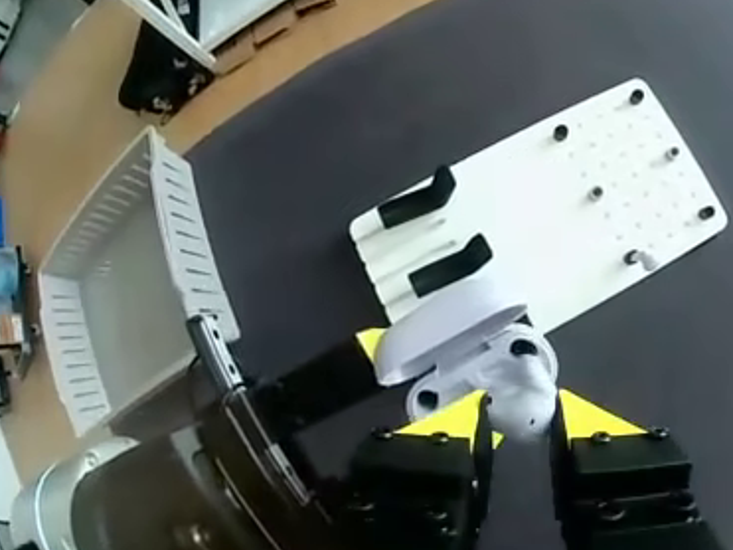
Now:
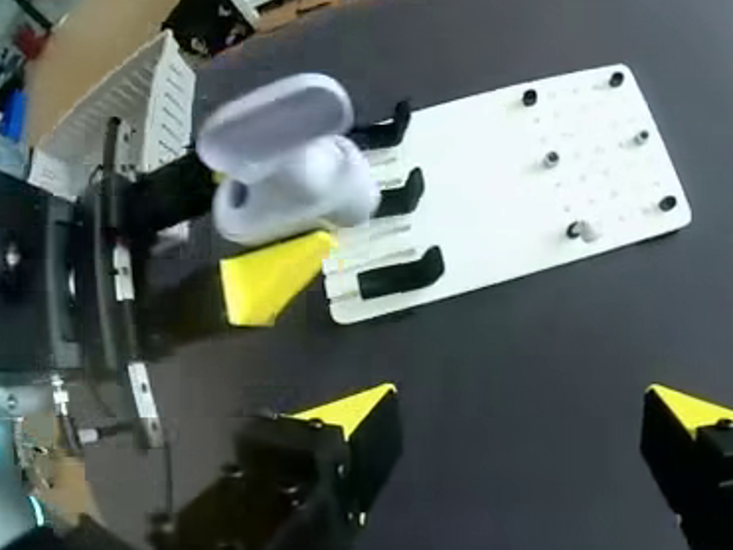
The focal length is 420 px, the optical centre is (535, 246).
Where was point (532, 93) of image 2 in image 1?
[562, 128]
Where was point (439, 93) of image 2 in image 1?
[467, 143]
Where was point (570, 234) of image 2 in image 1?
[627, 261]
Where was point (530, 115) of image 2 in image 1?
[564, 151]
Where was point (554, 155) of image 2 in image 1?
[597, 188]
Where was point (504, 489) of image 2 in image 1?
hidden
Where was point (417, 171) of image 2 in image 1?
[479, 237]
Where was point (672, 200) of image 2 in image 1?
[710, 209]
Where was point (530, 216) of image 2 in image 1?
[588, 251]
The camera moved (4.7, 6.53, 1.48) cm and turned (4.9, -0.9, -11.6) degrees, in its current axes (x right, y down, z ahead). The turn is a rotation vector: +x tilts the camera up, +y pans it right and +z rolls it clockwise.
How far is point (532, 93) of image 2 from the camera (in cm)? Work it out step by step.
Match in image 1: (562, 128)
Lens distortion: too large to triangulate
Depth ≈ 33.3 cm
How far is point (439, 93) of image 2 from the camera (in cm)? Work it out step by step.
Match in image 1: (467, 143)
Lens distortion: too large to triangulate
Depth ≈ 34.5 cm
